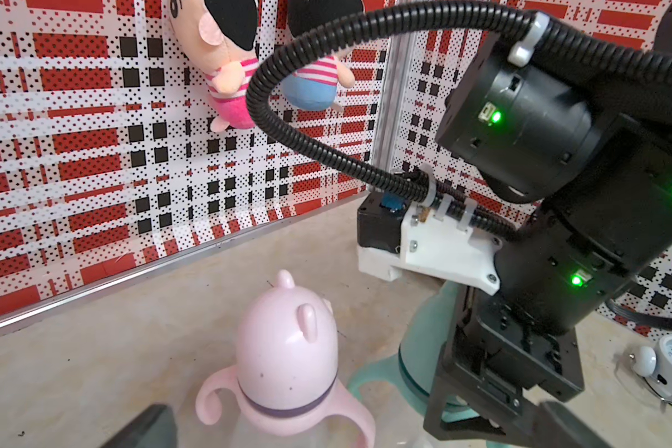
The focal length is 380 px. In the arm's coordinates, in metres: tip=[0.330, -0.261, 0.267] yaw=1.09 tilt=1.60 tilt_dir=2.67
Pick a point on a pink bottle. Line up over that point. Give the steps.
Pink bottle: at (284, 384)
Where the gripper would land: below the image
Gap right in the image ≈ -0.028 m
Gap up in the image ≈ 0.096 m
Image right, in the arm's axes = (cos(yaw), sin(yaw)) = (cos(1.09), sin(1.09)) = (0.462, 0.887)
Image up, in the arm's axes = (-sin(yaw), cos(yaw)) = (-0.887, 0.462)
Move = gap right × image right + gap up × image up = -0.028 × (0.462, 0.887) + 0.096 × (-0.887, 0.462) = (-0.098, 0.020) m
Target = tip + move = (0.330, -0.261) + (-0.098, 0.020) = (0.232, -0.241) m
Distance to move = √((-0.098)² + 0.020²) = 0.100 m
Lined up already (within 0.02 m)? 0.100 ≥ 0.02, so no
